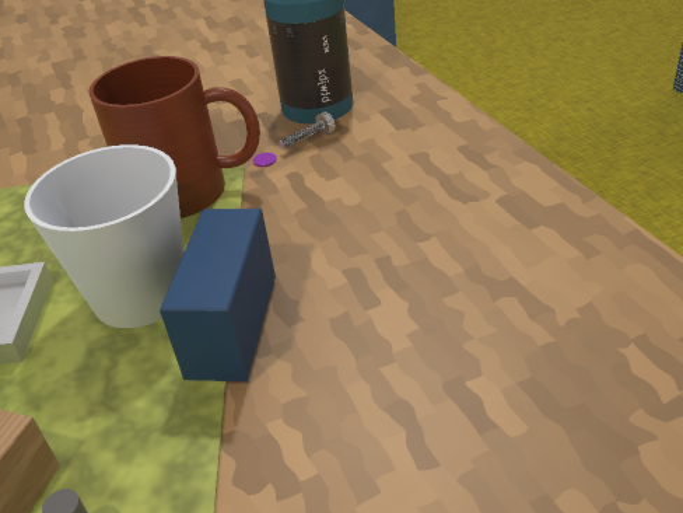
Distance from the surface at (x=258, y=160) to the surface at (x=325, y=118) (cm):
6.8
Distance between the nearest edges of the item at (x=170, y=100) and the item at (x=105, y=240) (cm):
3.8
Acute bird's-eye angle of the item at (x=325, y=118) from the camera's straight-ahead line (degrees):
55
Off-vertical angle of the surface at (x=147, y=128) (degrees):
0
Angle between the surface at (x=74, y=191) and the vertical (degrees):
9
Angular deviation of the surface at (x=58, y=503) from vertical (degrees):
90
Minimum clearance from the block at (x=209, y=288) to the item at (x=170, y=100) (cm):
8.2
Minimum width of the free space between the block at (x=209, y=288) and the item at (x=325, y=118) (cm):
15.7
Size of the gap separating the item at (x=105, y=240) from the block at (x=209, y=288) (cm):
1.2
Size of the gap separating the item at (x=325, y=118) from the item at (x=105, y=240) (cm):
15.3
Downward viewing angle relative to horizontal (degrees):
39
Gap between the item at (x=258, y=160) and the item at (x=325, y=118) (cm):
0.8
